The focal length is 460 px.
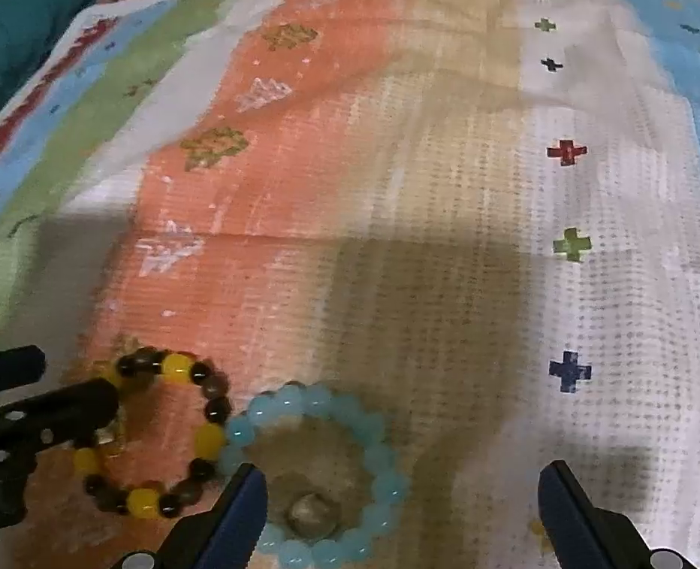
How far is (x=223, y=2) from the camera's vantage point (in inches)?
16.56

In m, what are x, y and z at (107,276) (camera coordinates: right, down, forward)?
(-0.133, -0.009, 0.228)

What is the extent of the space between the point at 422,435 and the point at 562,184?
13.3cm

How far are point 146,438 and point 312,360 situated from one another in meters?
0.079

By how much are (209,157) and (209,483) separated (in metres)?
0.176

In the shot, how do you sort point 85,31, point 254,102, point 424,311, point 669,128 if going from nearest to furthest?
1. point 424,311
2. point 669,128
3. point 254,102
4. point 85,31

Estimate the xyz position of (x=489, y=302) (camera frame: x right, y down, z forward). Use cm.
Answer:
(5.4, 0.6, 17.4)

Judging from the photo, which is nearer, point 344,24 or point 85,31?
point 344,24

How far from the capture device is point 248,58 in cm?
32.3

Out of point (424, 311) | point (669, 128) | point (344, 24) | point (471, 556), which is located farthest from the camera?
point (344, 24)

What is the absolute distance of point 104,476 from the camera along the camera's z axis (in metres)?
0.165

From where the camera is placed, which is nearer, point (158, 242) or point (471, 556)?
point (471, 556)

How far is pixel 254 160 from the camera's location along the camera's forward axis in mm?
247

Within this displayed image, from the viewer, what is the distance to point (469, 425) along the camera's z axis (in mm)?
150

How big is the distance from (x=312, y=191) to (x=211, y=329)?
83 mm

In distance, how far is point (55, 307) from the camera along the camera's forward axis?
0.227 metres

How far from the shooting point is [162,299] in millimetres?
210

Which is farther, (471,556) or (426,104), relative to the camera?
(426,104)

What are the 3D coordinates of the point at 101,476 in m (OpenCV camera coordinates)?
(-0.109, 0.076, 0.165)

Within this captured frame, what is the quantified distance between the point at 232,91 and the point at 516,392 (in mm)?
272

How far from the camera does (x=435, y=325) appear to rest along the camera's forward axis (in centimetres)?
17.4

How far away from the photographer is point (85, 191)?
26.7 cm

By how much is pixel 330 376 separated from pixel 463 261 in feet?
0.234
